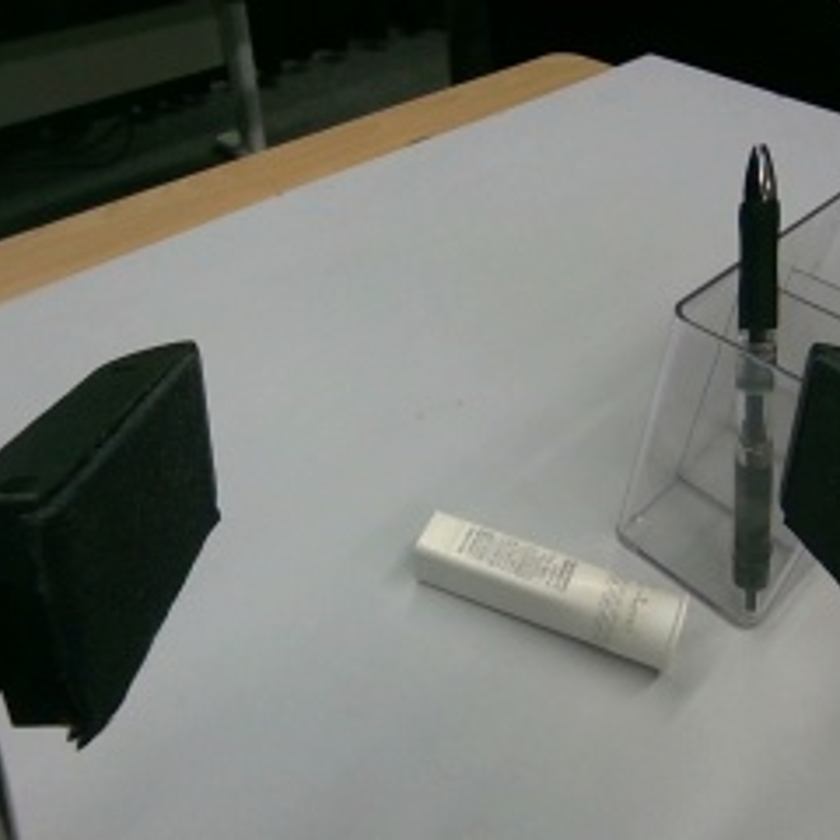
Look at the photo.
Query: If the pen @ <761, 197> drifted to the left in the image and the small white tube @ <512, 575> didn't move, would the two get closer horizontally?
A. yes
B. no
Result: A
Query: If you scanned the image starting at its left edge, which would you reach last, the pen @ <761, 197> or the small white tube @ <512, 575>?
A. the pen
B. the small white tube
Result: A
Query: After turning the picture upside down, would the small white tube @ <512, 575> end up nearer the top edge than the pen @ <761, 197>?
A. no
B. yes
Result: B
